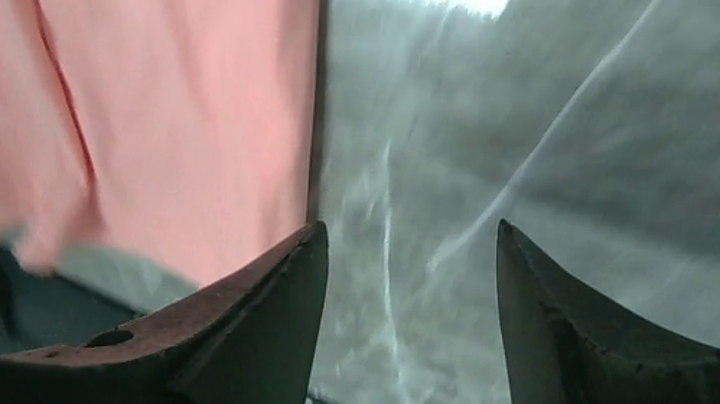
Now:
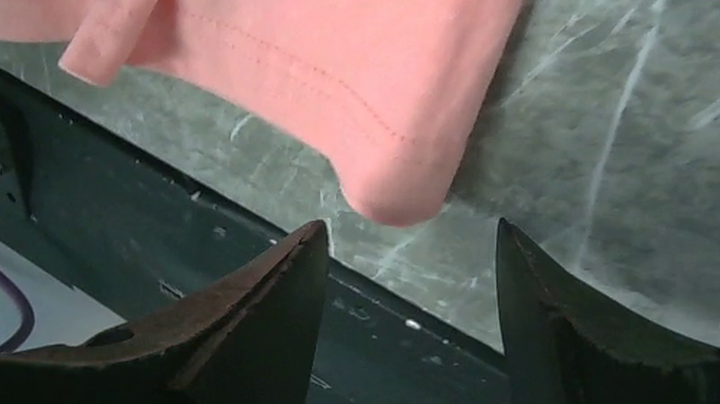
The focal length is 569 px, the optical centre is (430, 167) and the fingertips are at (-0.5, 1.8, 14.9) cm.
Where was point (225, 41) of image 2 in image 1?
[134, 221]
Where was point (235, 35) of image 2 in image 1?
[141, 219]
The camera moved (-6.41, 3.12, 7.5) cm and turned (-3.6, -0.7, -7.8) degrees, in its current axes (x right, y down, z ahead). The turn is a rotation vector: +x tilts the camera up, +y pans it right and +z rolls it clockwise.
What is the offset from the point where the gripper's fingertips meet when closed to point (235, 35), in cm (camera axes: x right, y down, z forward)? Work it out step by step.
Same point in image 1: (141, 219)
Lens distortion: small
Without the rotation = (141, 219) rotated by (3.6, 0.7, 7.8) degrees = (148, 144)
Shift in y = 144 - 35 = 109 px
Pixels from centre = 144 - 167 = -23 px
Depth = (focal length * move down - pixels from centre * move ahead) / shift = (569 * 3.12 - (-23) * 7.5) / 109 = (1775.28 - (-172.5)) / 109 = 1947.78 / 109 = 17.9 cm
Right of the camera = (x - centre x) * depth / focal length = (235 - 430) * 17.9 / 569 = -6.1 cm
Down from the camera = (y - centre y) * depth / focal length = (35 - 167) * 17.9 / 569 = -4.2 cm
From the fingertips = (right, down, depth) - fingertips = (-6.1, -4.2, 17.9) - (-0.5, 1.8, 14.9) = (-5.6, -6.0, 3.0) cm
Would the fingertips close on that exact spot? no
